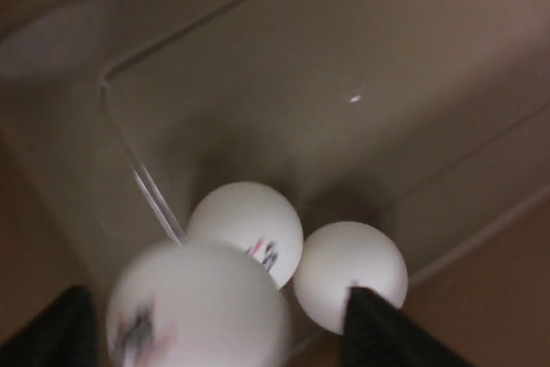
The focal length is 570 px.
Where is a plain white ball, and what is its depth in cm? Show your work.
Location: (352, 255)
Opposite edges: (296, 296), (398, 250)
Apparent size = sqrt((398 - 296)**2 + (296 - 250)**2) = 112 px
Physical size ~ 3.8 cm
Depth = focal length * physical size / apparent size = 570 * 3.8 / 112 = 19.3 cm
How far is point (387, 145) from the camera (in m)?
0.224
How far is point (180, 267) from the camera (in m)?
0.134
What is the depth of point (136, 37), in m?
0.200
